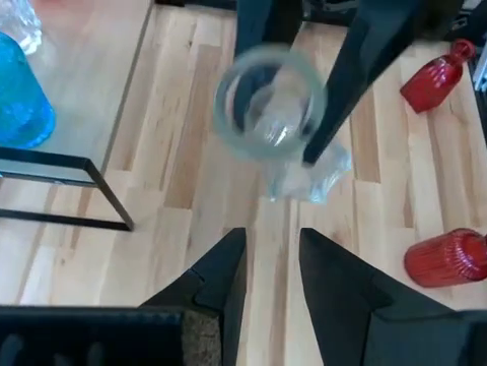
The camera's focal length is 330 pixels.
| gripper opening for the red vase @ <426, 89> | 5.2 cm. |
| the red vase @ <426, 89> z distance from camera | 50.4 cm. |
